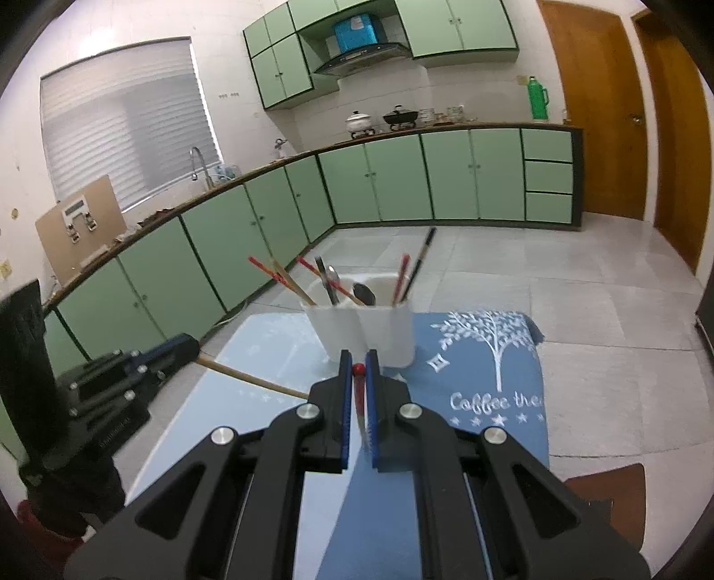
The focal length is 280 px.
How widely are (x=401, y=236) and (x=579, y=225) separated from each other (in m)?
1.43

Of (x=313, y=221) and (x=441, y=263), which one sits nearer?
(x=441, y=263)

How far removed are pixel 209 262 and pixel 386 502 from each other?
5.165ft

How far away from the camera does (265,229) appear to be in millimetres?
1773

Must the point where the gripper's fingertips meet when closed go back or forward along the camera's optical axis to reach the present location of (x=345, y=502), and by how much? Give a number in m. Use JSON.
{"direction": "forward", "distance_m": 0.113}

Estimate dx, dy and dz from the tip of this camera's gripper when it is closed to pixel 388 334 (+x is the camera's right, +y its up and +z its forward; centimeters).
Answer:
(3.9, -2.0, 23.1)

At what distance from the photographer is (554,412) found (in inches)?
26.68

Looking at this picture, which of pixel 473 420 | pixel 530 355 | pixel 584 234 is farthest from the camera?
pixel 584 234

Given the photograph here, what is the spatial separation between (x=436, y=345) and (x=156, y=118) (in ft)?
7.68

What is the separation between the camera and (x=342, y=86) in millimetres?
2150

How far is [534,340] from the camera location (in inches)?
18.44

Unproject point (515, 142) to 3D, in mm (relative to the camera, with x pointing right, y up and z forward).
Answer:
(1058, 1008, 1413)

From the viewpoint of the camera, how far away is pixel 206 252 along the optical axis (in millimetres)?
1424

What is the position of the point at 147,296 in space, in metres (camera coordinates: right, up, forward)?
(-1.110, -0.021, 1.124)

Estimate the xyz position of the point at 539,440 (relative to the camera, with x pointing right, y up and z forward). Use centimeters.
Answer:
(21.5, -17.6, 23.6)

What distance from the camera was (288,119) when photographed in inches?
98.09

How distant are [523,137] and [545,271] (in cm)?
92.4

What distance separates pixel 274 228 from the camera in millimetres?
1850

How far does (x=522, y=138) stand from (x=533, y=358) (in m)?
1.74

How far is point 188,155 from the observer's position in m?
1.66

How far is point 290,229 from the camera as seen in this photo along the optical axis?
199.9 cm

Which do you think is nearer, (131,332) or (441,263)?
(131,332)

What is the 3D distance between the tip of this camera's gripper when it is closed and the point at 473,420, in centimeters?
25.0

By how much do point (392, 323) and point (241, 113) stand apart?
2623mm

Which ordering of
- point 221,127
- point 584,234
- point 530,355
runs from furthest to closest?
point 221,127
point 584,234
point 530,355

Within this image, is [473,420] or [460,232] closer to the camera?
[473,420]

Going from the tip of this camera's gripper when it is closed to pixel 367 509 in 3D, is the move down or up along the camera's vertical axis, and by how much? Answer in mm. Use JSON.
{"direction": "down", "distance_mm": 202}
